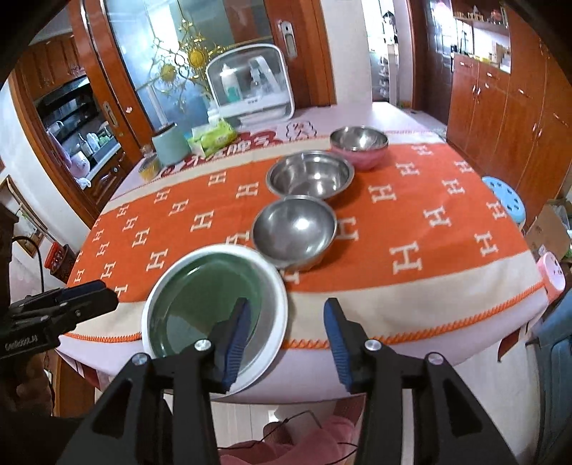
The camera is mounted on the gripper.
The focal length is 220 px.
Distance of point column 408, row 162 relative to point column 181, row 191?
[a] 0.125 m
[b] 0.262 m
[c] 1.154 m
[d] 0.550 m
[d]
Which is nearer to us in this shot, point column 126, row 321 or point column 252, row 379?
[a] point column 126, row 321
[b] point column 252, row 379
[b]
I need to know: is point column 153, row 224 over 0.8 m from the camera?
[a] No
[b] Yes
[a]
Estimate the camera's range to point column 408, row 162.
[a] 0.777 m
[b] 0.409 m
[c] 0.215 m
[b]
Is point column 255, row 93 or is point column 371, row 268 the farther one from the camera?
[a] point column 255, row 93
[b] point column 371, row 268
[a]
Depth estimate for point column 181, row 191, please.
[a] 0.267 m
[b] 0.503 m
[b]
